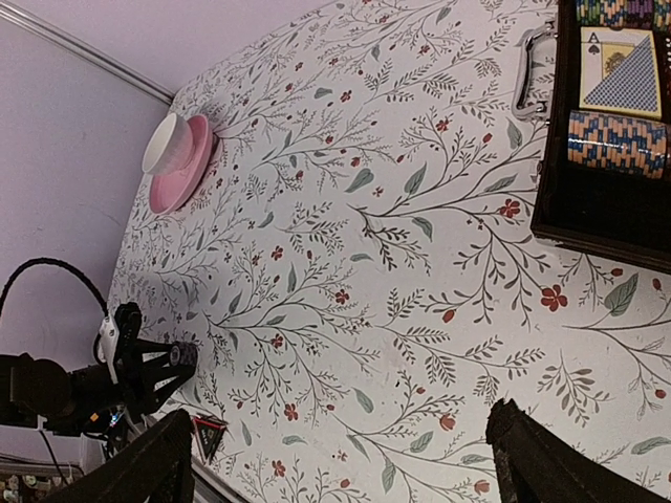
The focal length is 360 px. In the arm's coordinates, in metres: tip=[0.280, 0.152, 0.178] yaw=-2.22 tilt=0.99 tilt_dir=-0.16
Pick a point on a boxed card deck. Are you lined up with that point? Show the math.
Boxed card deck: pixel (621, 67)
Going straight down, the gripper lands at: (485, 395)
Offset right in the picture ≈ 0.166 m
Offset up in the picture ≈ 0.204 m
Picture right, in the arm's axes = (cos(yaw), sin(yaw)) = (cos(-2.22), sin(-2.22)) = (-0.605, -0.797)
Picture up, in the arm's axes = (-sin(yaw), cos(yaw)) = (0.797, -0.605)
Move = offset right × picture right + offset up × picture up = 0.166 × (-0.605, -0.797) + 0.204 × (0.797, -0.605) = (0.062, -0.256) m
New position = tip + move = (0.280, 0.152) + (0.062, -0.256) = (0.342, -0.104) m
Length of the move = √(0.062² + (-0.256)²) = 0.263 m
Lined up (within 0.02 m)? 0.263 ≥ 0.02, so no
